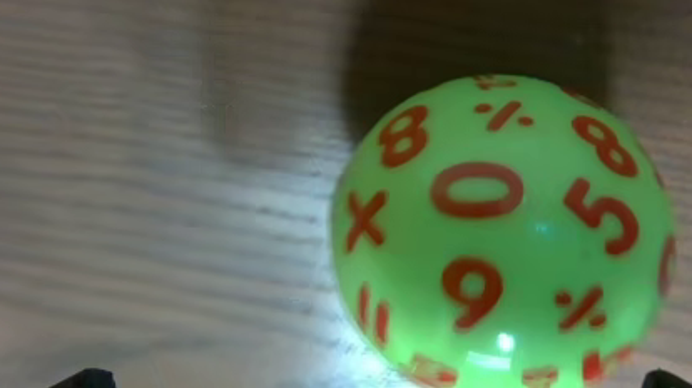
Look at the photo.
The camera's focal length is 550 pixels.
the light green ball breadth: 57 millimeters
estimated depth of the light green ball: 80 millimeters
